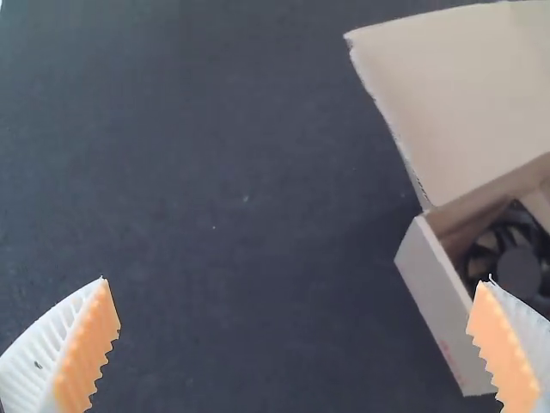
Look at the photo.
[INFO] the open cardboard box @ 434,275 distance from lens: 299 mm
[INFO] farther of pixel 222,325 and pixel 369,161: pixel 369,161
[INFO] the black cooling fan @ 513,257 z distance from camera: 310 mm
[INFO] lens-to-pixel 137,141 distance: 427 mm
[INFO] sensor-to-pixel 401,266 distance: 360 mm
[INFO] which nearer pixel 64,330 or pixel 456,340: pixel 64,330
[INFO] d(pixel 369,161, pixel 137,141): 218 mm
[INFO] depth of pixel 248,159: 416 mm
